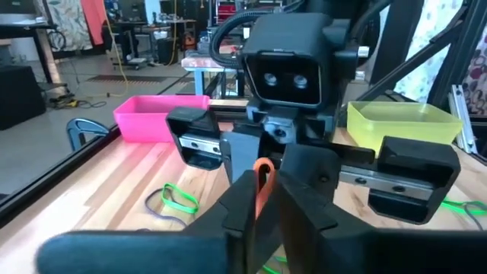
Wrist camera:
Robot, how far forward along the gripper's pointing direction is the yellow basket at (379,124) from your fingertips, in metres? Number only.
0.345

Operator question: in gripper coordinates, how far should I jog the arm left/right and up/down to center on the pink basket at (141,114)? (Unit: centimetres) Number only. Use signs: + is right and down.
(-21.3, 6.2)

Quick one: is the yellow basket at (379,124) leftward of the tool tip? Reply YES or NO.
NO

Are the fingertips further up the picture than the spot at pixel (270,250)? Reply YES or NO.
YES

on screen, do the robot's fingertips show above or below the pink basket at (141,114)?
below

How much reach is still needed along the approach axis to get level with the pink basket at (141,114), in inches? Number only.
14.5

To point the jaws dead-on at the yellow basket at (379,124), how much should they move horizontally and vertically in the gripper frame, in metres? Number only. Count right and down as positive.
(0.239, 0.075)

